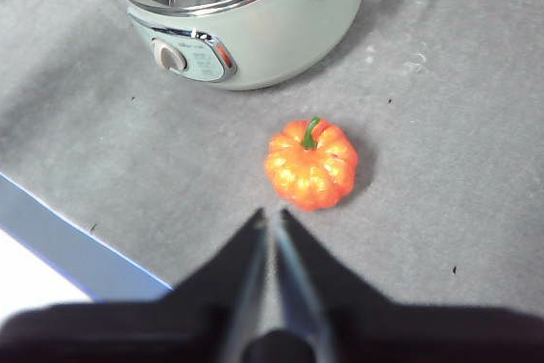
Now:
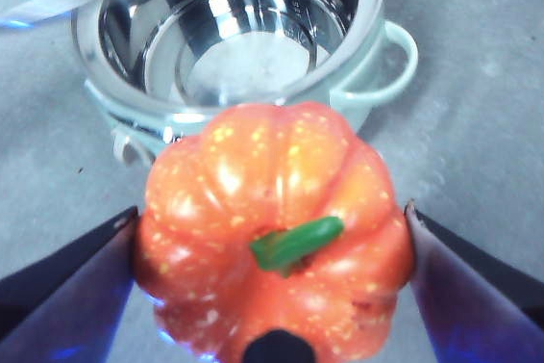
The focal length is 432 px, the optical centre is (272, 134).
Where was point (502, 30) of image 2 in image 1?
out of view
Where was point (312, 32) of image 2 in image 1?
out of view
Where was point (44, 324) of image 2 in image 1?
on the gripper
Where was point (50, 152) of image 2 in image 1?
[107, 89]
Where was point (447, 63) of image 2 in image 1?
out of view
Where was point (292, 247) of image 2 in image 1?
moved
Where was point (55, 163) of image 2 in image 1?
[112, 96]
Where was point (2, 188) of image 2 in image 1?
[74, 120]
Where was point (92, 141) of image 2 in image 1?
[139, 76]
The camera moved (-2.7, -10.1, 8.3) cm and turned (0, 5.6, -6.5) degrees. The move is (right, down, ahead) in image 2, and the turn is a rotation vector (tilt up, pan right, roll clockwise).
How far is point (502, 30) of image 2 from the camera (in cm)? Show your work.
In image 1: out of view, so can't triangulate
Depth by eye ≈ 43.9 cm
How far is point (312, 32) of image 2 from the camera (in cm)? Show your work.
In image 1: out of view, so can't triangulate
Depth by eye ≈ 42.9 cm
